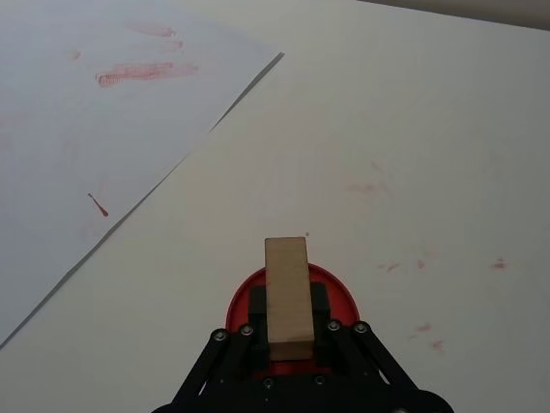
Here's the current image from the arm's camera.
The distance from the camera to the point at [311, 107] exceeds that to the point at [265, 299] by 10.3 centimetres.
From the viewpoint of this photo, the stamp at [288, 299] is 15.8 centimetres away.
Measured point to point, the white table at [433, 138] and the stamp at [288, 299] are 16.0 centimetres apart.
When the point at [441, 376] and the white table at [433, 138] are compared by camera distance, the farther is the white table at [433, 138].
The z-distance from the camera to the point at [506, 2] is 29.3 centimetres.
